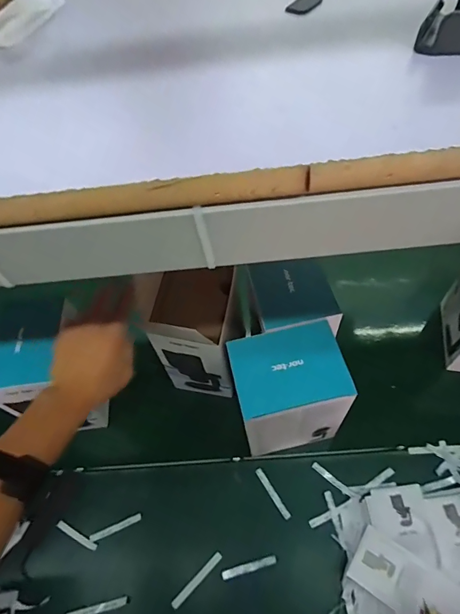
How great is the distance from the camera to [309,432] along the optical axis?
0.618m

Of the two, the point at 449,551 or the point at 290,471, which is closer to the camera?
the point at 449,551

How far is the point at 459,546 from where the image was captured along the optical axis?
549 mm

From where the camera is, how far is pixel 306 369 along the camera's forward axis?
1.708 ft

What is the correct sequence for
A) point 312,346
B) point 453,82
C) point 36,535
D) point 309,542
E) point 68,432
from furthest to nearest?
point 36,535, point 309,542, point 312,346, point 68,432, point 453,82

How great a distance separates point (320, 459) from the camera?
26.08 inches

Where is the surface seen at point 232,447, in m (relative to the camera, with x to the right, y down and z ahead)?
(0.006, 0.275, 0.761)

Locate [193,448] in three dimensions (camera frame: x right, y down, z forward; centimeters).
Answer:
(-7.2, 28.2, 77.1)

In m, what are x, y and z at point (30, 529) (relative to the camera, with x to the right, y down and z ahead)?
(-0.341, 0.380, 0.662)

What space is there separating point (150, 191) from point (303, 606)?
2.117 ft

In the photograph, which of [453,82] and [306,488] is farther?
[306,488]

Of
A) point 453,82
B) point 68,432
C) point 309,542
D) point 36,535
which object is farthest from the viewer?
point 36,535

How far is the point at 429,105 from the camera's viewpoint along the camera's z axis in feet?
0.654

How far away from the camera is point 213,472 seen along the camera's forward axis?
694mm

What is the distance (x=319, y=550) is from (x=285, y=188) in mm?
617

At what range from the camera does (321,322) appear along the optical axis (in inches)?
21.79

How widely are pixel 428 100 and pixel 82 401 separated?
387 millimetres

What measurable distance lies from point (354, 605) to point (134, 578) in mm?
364

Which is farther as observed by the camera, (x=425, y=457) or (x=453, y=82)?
(x=425, y=457)

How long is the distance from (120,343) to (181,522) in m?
0.430

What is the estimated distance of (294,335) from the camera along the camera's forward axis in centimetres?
55.2

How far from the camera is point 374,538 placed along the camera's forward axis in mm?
565

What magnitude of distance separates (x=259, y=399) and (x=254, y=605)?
327 millimetres
